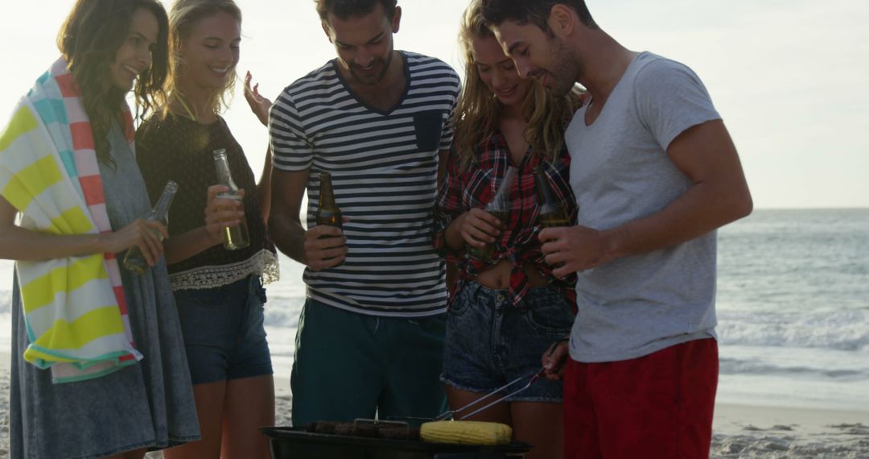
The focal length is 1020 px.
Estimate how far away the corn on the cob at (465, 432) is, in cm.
277.7
